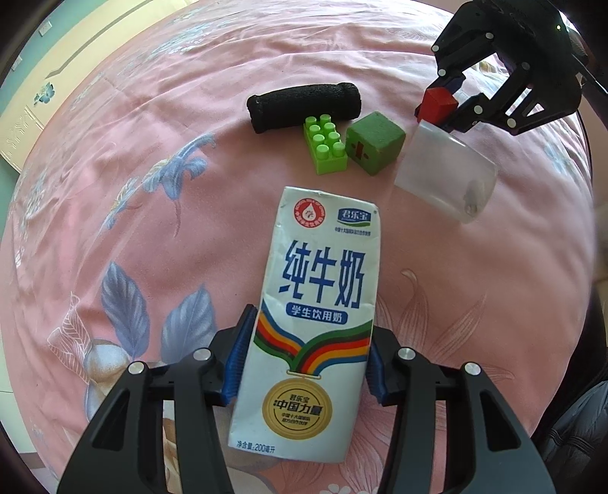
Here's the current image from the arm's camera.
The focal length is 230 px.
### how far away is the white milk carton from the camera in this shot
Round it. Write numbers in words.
nine centimetres

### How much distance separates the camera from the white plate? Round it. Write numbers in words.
not in view

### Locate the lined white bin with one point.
can't see any lined white bin

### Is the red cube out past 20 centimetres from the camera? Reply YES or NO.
NO

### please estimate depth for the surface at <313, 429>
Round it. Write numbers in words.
seven centimetres

